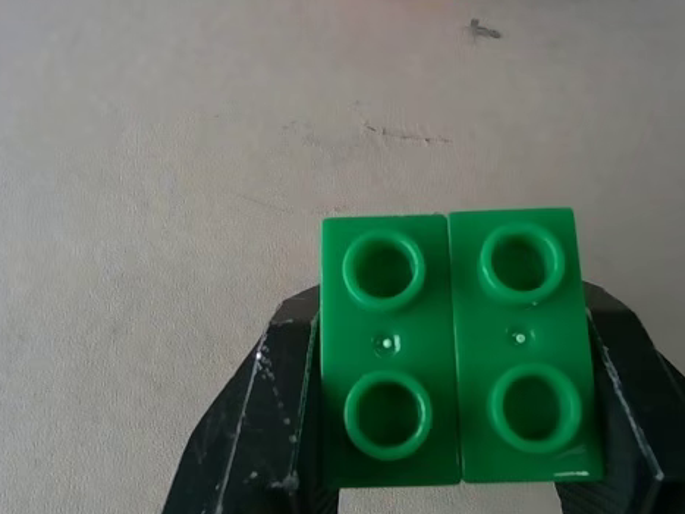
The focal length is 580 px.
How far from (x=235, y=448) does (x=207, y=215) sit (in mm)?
82

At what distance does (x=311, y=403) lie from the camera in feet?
0.224

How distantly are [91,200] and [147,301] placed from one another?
0.099 ft

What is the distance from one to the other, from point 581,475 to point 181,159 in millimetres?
112

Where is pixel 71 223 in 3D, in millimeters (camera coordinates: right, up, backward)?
(-63, 8, -139)

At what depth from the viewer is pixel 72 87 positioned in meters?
0.153

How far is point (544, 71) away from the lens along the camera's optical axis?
13.8 cm

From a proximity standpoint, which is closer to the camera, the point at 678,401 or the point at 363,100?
the point at 678,401

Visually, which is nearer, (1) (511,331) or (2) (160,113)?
(1) (511,331)

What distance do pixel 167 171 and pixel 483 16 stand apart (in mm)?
88

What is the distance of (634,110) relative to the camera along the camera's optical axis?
0.432 feet

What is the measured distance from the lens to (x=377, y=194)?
13.3cm

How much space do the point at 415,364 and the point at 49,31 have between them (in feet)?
0.481

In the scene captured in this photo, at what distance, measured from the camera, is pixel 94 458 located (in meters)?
0.119

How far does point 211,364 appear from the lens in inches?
4.86

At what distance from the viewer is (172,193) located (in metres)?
0.138

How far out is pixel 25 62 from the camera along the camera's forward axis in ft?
0.520

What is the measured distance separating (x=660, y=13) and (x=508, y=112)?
4.9cm

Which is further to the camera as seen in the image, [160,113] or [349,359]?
[160,113]

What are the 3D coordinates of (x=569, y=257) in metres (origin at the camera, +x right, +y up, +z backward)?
(0.029, 0.000, -0.071)

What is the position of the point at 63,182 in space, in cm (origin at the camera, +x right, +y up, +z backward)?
(-6.6, 1.8, -14.3)
